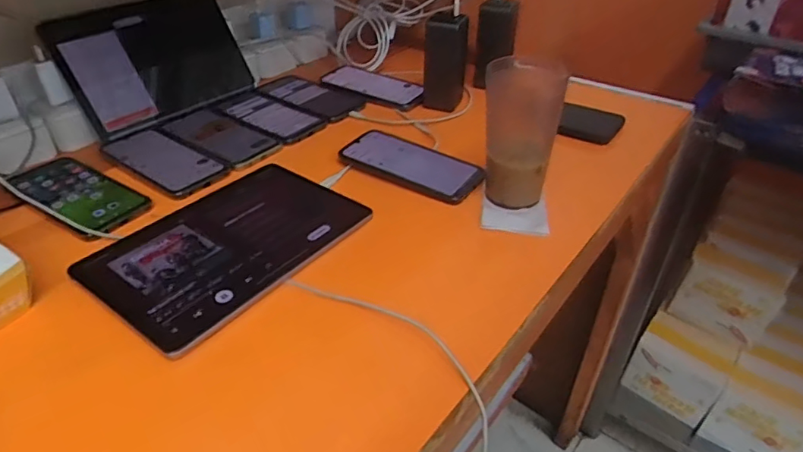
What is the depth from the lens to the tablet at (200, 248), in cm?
52.6
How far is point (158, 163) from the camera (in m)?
0.654
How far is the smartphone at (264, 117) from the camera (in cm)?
75.9
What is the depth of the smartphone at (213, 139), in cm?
71.2
